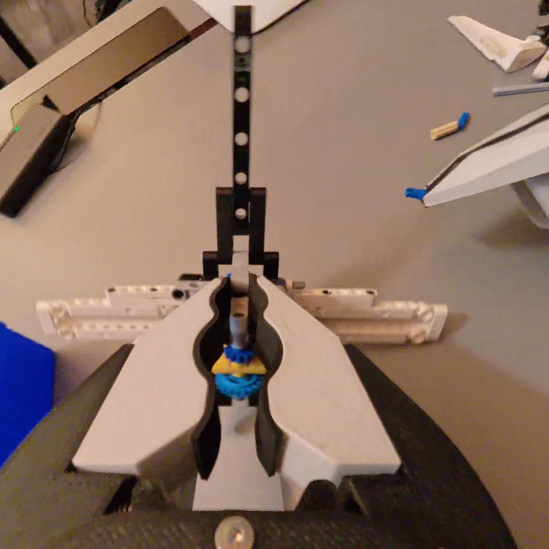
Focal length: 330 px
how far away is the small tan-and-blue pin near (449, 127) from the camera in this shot 27.4 centimeters
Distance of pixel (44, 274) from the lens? 29.9 centimeters
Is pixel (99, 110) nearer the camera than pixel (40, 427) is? no
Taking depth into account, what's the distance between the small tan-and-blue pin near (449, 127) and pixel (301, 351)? 25.1 centimeters
